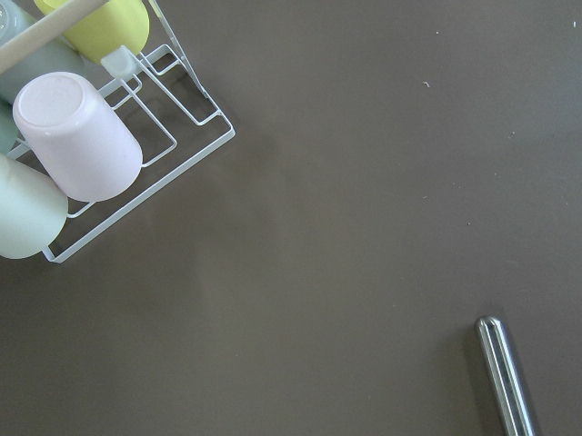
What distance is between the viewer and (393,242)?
415 millimetres

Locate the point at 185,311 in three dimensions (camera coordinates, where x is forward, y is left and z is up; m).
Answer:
(0.413, 0.103, -0.089)

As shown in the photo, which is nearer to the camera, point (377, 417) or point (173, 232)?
point (377, 417)

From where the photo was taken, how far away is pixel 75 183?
329mm

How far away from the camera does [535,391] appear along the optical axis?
378 millimetres

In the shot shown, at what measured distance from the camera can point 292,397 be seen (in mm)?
389

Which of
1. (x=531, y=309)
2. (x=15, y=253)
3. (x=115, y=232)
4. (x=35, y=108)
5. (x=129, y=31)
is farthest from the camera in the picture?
(x=115, y=232)

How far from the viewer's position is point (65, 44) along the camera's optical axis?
368mm

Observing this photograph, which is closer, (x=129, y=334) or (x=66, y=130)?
(x=66, y=130)

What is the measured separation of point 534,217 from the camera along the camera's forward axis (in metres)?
0.411

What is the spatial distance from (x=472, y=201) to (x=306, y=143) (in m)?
0.175

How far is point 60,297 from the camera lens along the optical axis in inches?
16.66

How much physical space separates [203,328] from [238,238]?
0.306 feet

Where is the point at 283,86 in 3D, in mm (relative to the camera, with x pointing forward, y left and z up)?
(458, 9, 145)

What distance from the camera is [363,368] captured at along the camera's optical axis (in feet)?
1.283

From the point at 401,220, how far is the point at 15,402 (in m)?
0.414

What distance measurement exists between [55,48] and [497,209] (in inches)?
16.84

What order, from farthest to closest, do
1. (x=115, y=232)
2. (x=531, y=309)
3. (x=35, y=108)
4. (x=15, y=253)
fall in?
1. (x=115, y=232)
2. (x=531, y=309)
3. (x=15, y=253)
4. (x=35, y=108)

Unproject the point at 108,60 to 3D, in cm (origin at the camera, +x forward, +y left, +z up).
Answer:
(29.5, 12.8, 11.2)

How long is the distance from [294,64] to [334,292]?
0.249 m

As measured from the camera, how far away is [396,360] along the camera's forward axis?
39.1 centimetres

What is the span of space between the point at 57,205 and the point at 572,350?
46.8 cm

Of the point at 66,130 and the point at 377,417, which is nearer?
the point at 66,130
